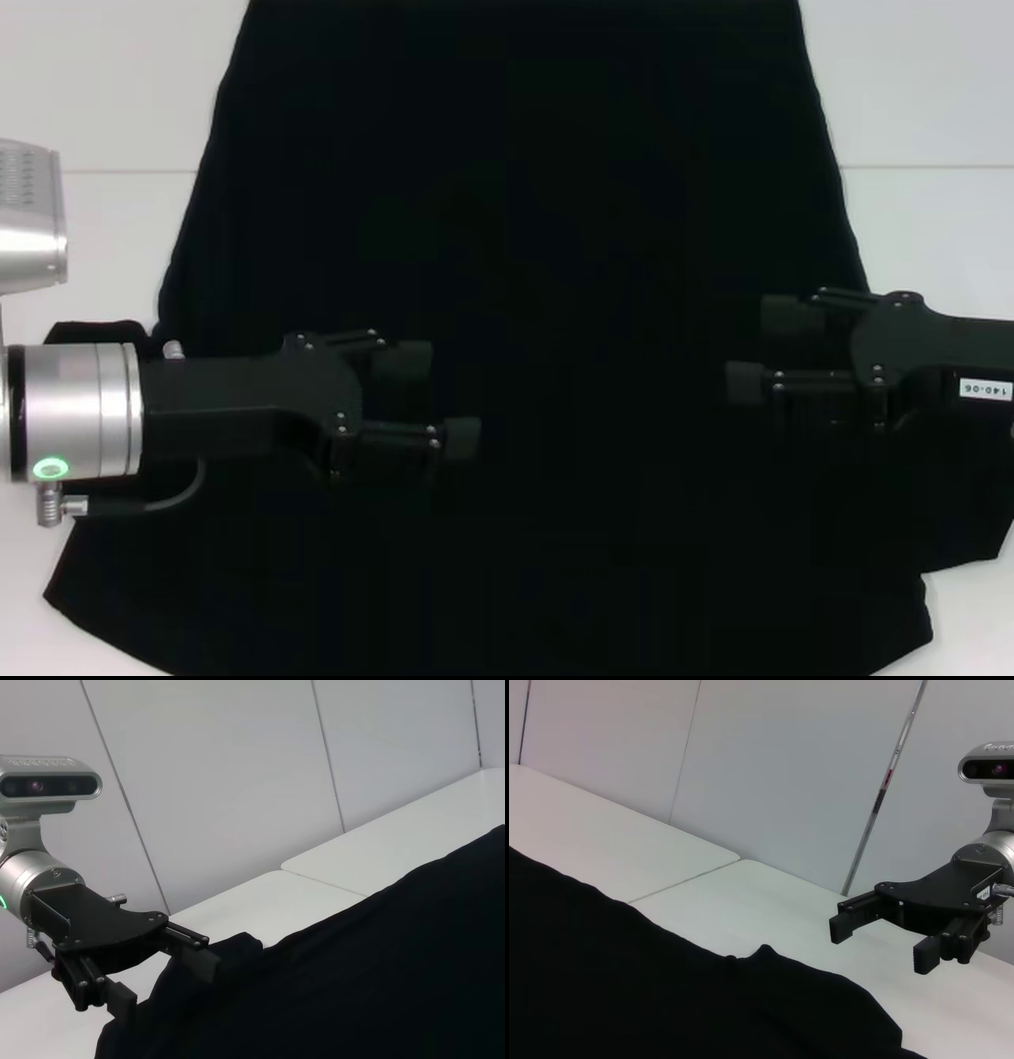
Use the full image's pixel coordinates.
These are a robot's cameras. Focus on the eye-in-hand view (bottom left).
1. Which is the closer of the two, the spot at pixel x=323, y=698 or the shirt near x=355, y=979?
the shirt near x=355, y=979
2. How far into the scene is the spot at pixel x=123, y=946, counting from the camera?
about 35.9 cm
3. What's the distance between the spot at pixel x=123, y=946 and the shirt near x=355, y=979?
about 24.6 cm
4. distance camera the spot at pixel x=329, y=720
about 91.5 cm
